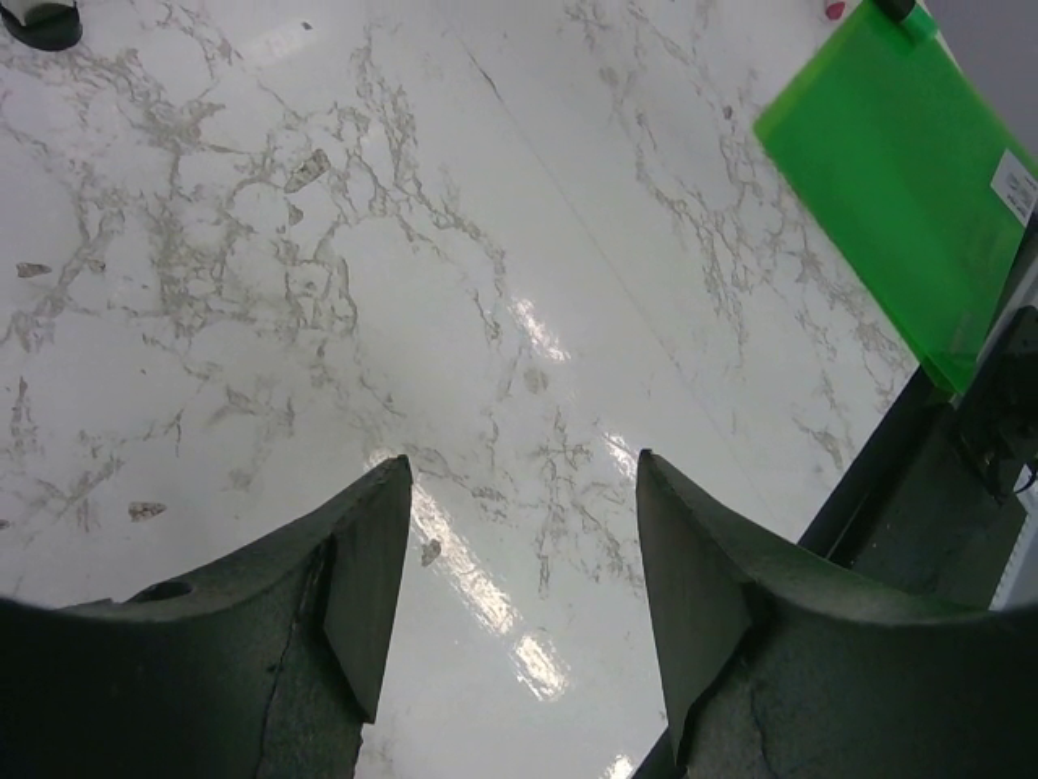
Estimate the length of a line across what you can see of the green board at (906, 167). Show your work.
Real size ≈ 24.9 cm
Edges: (820, 49), (999, 294)
Size in pixels = sqrt((999 - 820)^2 + (294 - 49)^2) = 303 px
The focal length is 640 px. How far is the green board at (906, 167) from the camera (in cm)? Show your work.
Distance = focal length * real size / size in pixels = 640 * 24.9 / 303 = 52.6 cm
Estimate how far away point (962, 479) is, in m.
0.451
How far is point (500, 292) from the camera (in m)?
0.301
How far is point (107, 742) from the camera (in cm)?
4.8
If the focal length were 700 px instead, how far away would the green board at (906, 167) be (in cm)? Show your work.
Distance = focal length * real size / size in pixels = 700 * 24.9 / 303 = 57.5 cm
